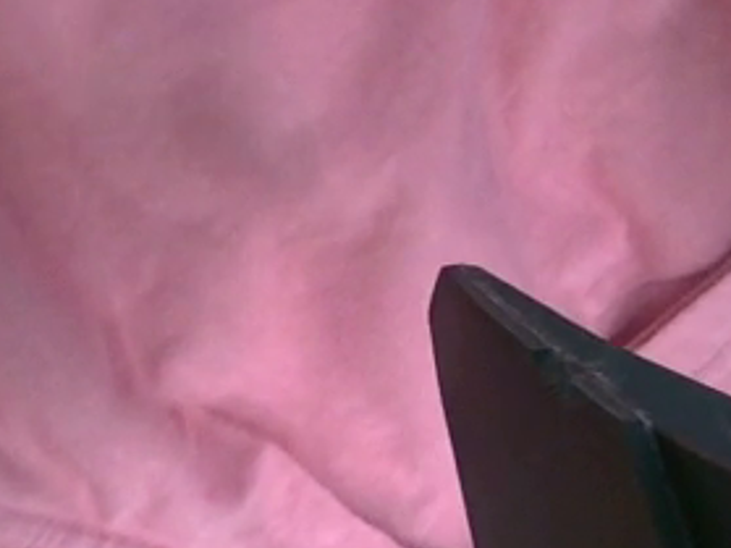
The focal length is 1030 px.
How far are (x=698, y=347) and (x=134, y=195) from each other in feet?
0.49

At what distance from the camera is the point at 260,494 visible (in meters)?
0.23

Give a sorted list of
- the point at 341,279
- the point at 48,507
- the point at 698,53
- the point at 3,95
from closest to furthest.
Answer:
1. the point at 3,95
2. the point at 48,507
3. the point at 341,279
4. the point at 698,53

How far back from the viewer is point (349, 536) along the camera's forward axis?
0.822 feet

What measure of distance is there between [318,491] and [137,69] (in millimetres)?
107

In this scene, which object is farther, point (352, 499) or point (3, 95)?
point (352, 499)

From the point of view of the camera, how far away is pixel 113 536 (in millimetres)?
206

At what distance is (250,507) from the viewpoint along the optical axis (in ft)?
0.75

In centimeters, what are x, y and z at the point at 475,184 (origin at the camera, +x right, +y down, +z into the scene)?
(2.3, -1.9, 22.3)

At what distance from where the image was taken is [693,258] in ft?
0.86

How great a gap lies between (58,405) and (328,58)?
84mm

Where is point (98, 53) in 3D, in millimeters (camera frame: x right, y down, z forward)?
(-48, -40, 180)

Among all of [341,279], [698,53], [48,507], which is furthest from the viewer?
[698,53]

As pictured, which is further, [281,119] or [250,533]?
[250,533]

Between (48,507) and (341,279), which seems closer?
(48,507)

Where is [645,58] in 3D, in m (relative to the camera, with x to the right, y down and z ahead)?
(0.061, -0.048, 0.235)

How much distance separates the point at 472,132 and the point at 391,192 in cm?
2.2

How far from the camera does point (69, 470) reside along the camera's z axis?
0.638 feet

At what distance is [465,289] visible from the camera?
0.462ft

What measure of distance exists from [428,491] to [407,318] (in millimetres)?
48

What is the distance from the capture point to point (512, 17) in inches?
8.54

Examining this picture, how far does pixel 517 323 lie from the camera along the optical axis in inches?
4.88

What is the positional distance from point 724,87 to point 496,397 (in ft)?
0.48
